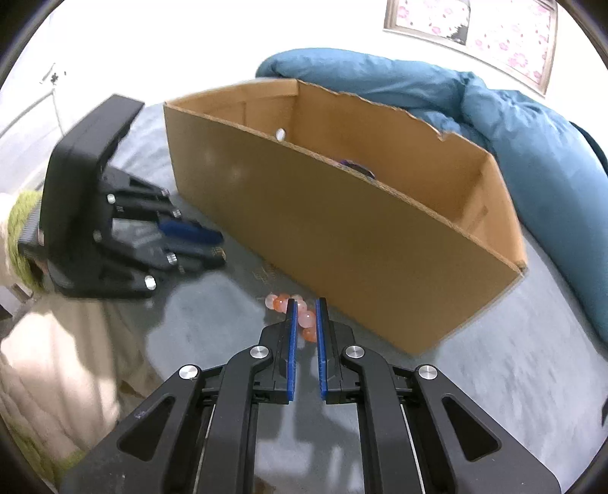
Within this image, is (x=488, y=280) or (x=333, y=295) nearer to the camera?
(x=488, y=280)

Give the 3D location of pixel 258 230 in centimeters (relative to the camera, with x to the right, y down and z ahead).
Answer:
(-3.9, -1.5, 17.0)

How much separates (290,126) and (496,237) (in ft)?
1.092

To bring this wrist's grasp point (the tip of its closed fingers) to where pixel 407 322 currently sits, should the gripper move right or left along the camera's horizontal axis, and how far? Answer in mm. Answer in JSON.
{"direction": "right", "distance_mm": 60}

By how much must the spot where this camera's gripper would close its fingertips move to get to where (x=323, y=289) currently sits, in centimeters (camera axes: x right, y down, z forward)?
(0.8, -0.8, 3.7)

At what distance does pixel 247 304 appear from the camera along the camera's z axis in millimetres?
166

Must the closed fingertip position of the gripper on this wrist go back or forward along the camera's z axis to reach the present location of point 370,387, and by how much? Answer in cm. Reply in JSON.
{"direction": "back", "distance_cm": 6.9}

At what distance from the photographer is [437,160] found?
24.4cm

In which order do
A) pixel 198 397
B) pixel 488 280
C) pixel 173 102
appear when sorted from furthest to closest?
pixel 173 102
pixel 488 280
pixel 198 397

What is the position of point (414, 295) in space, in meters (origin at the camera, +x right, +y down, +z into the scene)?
(0.056, 0.024, 0.116)

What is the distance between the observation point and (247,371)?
66 millimetres

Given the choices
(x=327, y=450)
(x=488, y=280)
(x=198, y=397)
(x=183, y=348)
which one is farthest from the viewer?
(x=183, y=348)

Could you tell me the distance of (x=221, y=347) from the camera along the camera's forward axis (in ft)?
0.462

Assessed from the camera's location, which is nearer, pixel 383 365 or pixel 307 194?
pixel 383 365

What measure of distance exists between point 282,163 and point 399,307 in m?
0.104

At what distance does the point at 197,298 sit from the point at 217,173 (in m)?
0.097

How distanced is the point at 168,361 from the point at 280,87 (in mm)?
342

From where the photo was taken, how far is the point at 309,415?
0.118 metres

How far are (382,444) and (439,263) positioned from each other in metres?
0.080

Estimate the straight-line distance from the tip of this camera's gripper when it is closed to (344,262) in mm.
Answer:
35

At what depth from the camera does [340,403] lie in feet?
0.215

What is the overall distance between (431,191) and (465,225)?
8.3cm

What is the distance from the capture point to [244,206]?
0.163 metres

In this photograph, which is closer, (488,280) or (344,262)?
(488,280)

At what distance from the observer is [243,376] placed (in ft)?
0.210

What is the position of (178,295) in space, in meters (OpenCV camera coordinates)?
(-0.105, 0.036, 0.160)

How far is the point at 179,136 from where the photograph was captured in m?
0.165
